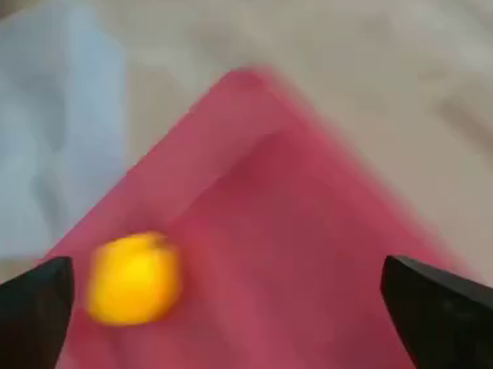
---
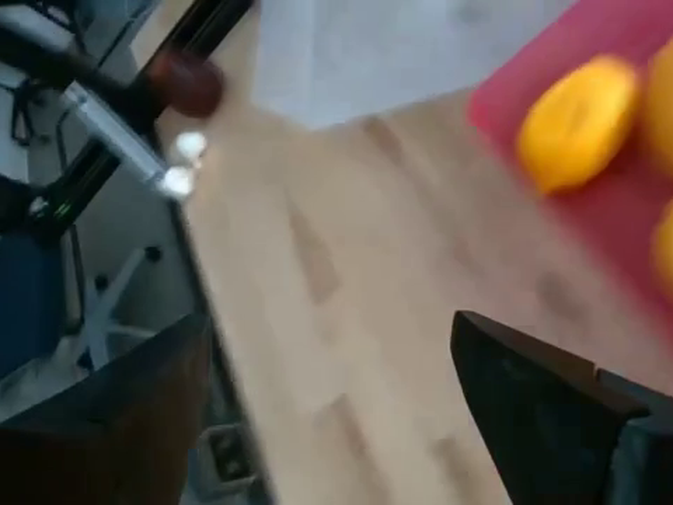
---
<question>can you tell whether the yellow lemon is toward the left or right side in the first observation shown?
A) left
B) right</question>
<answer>A)</answer>
